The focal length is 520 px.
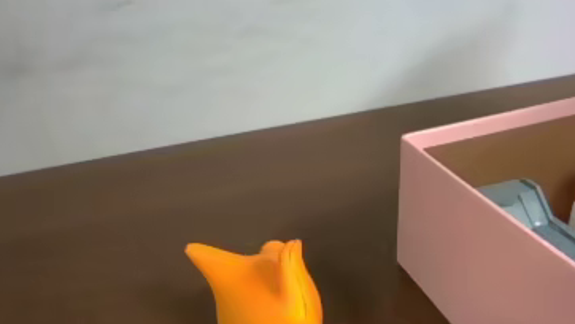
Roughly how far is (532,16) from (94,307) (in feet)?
1.943

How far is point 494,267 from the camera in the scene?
10.81 inches

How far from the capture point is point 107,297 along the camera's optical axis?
0.372m

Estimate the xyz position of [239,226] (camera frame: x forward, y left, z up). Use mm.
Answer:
(448, 43, -57)

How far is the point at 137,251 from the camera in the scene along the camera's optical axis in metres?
0.424

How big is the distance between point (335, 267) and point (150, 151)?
312 millimetres

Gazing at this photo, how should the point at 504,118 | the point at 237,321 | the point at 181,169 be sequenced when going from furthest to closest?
the point at 181,169, the point at 504,118, the point at 237,321

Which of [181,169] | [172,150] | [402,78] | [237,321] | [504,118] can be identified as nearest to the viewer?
[237,321]

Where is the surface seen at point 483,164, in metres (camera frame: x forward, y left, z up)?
(0.365, -0.129, -0.002)

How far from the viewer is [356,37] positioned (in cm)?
62.0

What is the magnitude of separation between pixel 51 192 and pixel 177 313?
0.266 metres

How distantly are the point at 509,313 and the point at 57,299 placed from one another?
1.006 ft

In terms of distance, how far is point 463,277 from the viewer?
0.305m

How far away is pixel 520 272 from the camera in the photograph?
10.08 inches

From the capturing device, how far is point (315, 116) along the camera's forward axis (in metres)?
0.648

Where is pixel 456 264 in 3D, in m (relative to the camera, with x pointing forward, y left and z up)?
(0.310, -0.097, -0.060)

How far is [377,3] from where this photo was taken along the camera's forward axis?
609 millimetres

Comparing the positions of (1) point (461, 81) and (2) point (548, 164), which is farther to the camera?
(1) point (461, 81)

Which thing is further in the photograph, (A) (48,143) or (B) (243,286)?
(A) (48,143)

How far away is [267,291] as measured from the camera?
10.87 inches

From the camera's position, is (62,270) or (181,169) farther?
(181,169)

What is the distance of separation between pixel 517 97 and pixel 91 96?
50.0cm

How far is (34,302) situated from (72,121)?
266 mm
